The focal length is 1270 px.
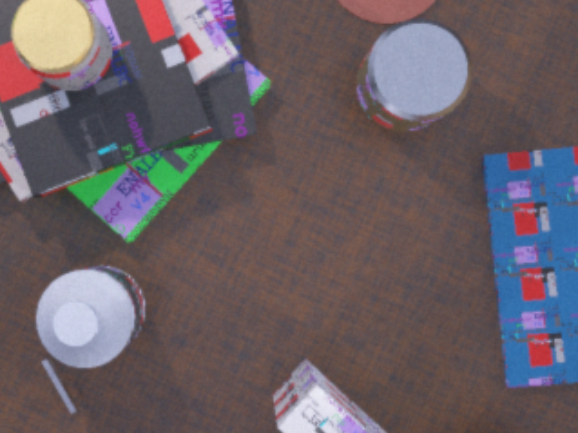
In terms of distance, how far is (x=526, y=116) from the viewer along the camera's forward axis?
1.03 m

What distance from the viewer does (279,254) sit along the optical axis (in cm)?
102.3

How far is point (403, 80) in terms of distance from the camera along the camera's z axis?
3.009 feet

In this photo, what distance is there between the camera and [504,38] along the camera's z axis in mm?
1031

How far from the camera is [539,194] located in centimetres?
102.0

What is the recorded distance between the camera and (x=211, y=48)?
0.97 metres

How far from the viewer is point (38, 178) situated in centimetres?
93.1
